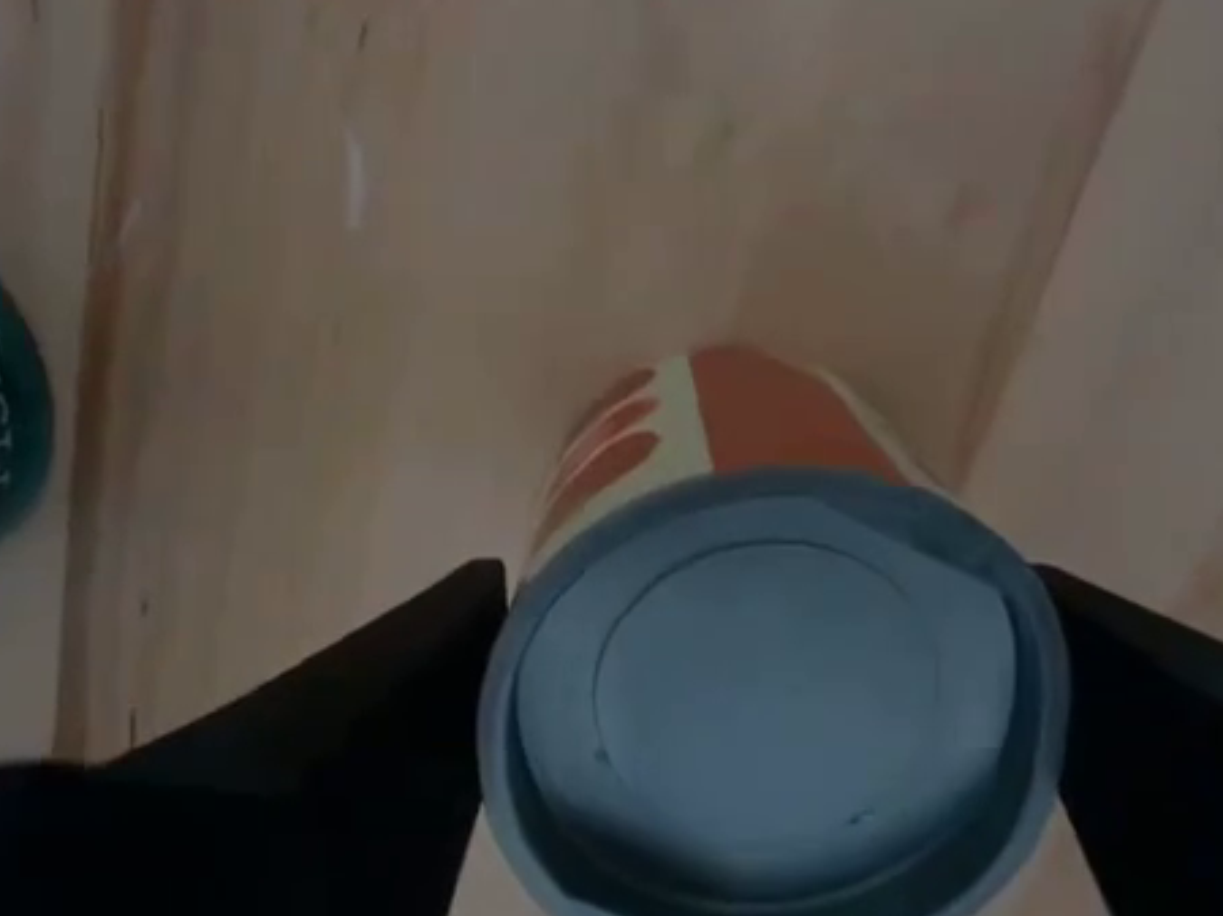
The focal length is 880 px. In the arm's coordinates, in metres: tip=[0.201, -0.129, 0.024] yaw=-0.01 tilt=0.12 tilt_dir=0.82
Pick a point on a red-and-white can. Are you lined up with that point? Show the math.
Red-and-white can: at (759, 656)
Spot straight below the gripper: (780, 615)
Error right in the picture ~ -0.005 m
Error up in the picture ~ 0.004 m
Picture right, in the arm's axes = (cos(yaw), sin(yaw)) = (cos(-0.01), sin(-0.01)) = (1.000, -0.010)
Picture up, in the arm's axes = (-sin(yaw), cos(yaw)) = (0.010, 1.000)
Move = error right * picture right + error up * picture up = -0.005 * (1.000, -0.010) + 0.004 * (0.010, 1.000) = (-0.005, 0.004) m
New position = tip + move = (0.201, -0.129) + (-0.005, 0.004) = (0.196, -0.125) m
Distance to move = sqrt((-0.005)**2 + 0.004**2) = 0.006 m
Lined up (within 0.02 m)? 0.006 < 0.02, so yes
